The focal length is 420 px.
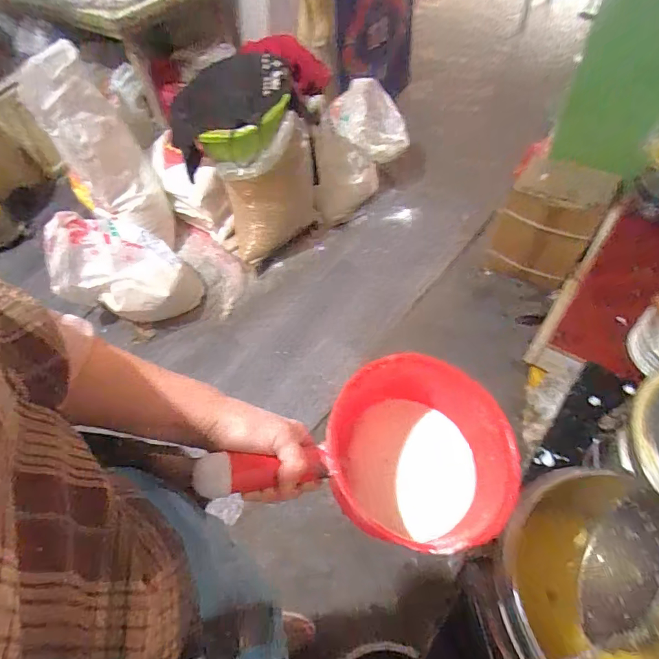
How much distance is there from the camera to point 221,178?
143.0cm

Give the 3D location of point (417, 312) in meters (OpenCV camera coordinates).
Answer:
(0.312, -0.059, 1.499)

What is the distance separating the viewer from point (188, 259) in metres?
1.70

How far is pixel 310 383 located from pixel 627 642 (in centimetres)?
116.6

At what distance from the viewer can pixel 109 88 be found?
1625mm

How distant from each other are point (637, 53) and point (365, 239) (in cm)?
97.0

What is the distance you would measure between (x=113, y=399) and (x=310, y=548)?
91.6 centimetres

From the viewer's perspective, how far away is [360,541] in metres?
1.08

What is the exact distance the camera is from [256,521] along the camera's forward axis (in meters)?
1.12

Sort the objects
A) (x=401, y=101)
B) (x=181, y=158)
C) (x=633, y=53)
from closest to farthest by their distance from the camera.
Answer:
(x=633, y=53), (x=181, y=158), (x=401, y=101)

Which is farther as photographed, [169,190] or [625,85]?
[169,190]

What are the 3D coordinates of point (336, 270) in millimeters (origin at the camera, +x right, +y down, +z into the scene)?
(27, -229, 1649)

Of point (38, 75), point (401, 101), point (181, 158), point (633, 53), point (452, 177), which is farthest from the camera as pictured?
point (401, 101)

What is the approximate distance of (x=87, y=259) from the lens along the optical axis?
4.312ft

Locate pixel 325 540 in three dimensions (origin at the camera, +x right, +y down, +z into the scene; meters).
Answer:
(-0.011, 0.547, 1.091)

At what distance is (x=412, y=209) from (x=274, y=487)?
1.62 metres

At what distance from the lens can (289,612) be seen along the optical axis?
1016mm

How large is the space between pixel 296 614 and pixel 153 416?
0.91 metres

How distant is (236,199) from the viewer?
1469mm

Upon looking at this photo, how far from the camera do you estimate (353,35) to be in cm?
200.6

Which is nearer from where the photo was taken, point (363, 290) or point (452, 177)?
point (363, 290)

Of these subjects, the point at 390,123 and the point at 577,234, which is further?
the point at 390,123

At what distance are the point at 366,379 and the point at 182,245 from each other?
4.807 feet
